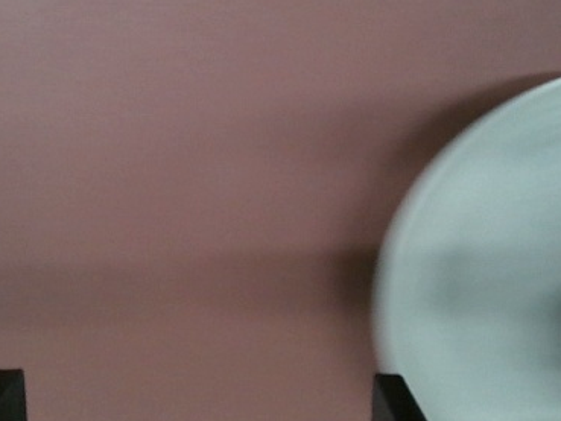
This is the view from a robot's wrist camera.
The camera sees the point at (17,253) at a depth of 32 cm.
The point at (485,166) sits 29 cm from the camera.
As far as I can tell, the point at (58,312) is 33 cm from the camera.
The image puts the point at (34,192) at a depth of 31 cm.
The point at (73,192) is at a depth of 31 cm.
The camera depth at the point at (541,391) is 32 cm.
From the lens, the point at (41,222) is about 31 cm away.
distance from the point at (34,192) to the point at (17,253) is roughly 4 cm
